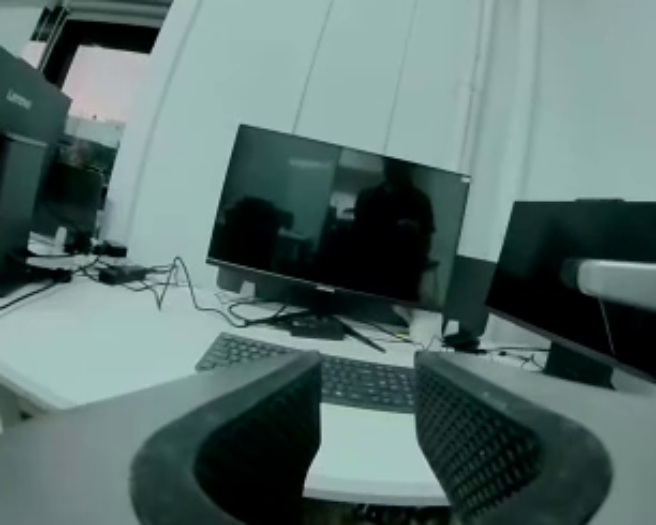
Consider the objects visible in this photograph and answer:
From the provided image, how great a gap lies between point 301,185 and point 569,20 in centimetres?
137.9

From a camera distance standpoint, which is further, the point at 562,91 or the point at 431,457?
the point at 562,91

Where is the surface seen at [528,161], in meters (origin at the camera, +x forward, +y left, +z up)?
(0.979, -0.715, 0.343)

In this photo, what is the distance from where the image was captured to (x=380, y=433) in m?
0.445

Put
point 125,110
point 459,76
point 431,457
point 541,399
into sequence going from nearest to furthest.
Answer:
point 541,399
point 431,457
point 459,76
point 125,110

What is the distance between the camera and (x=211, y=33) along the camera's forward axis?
3.076 ft

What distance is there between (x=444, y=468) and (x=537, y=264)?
76.4 centimetres

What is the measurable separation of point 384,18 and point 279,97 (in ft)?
1.609

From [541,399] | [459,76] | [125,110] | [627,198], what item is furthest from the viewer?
[125,110]

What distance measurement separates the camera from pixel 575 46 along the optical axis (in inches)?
34.88

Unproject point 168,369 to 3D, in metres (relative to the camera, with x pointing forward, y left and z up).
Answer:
(0.490, 0.248, -0.172)

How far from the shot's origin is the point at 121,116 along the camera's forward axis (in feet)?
4.001

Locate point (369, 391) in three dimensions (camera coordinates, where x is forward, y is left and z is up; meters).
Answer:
(0.539, -0.067, -0.219)

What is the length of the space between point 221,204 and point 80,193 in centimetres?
52.9

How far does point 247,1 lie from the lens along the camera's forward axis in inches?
36.32

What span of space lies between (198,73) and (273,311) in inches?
32.40

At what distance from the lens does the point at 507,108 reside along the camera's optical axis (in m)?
0.956

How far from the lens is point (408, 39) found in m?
0.946

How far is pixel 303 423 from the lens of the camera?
4.37 inches

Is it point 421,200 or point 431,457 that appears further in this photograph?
point 421,200

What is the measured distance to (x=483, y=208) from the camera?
997mm

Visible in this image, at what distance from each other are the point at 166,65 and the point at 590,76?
1.550 metres
